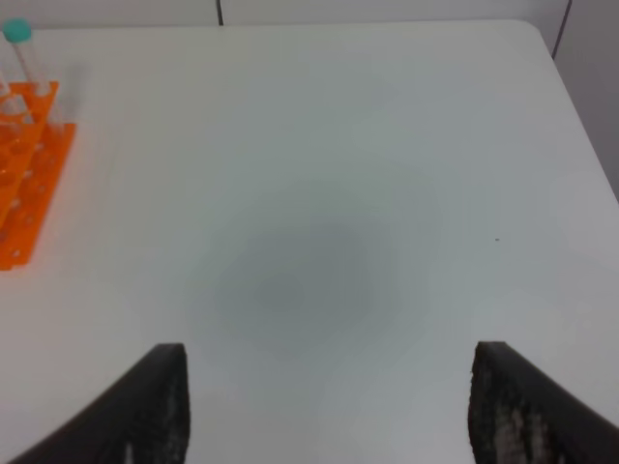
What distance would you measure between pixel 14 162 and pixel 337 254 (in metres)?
0.259

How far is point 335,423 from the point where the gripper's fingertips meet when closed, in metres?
0.262

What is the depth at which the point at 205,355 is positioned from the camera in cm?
39.9

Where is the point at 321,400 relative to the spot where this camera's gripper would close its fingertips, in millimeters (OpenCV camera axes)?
(4, 77, 256)

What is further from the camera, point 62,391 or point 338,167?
point 338,167

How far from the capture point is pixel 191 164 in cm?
52.3

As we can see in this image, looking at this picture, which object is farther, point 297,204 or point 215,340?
point 297,204

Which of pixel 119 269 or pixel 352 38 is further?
pixel 352 38

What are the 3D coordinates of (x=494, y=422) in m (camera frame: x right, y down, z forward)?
(0.033, 0.034, 0.106)

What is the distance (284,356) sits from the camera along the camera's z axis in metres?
0.397

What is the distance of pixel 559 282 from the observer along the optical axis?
1.426 ft

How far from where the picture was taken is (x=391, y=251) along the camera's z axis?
0.456 meters

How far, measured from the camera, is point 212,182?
0.508 metres

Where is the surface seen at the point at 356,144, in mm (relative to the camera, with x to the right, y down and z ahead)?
(41, -81, 540)

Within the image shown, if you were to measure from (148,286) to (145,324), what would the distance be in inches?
1.30

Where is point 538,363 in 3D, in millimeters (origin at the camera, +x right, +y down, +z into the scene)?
(149, 87, 392)

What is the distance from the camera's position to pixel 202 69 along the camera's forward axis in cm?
62.1

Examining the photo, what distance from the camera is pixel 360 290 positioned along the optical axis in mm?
432

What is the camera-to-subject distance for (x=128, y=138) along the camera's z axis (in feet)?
1.797

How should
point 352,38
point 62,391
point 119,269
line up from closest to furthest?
point 62,391, point 119,269, point 352,38

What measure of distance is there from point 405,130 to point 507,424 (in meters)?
0.474

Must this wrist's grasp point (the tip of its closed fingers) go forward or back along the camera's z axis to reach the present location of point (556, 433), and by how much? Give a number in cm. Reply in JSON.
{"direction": "back", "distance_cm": 3.6}

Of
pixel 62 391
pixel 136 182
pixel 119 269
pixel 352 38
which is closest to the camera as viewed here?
pixel 62 391

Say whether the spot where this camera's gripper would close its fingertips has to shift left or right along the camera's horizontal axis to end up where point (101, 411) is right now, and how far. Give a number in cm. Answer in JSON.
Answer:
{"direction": "left", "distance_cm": 3.4}

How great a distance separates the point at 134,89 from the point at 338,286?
1.036 feet

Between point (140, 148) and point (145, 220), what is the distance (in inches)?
3.60

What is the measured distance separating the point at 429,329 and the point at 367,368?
5.4 cm
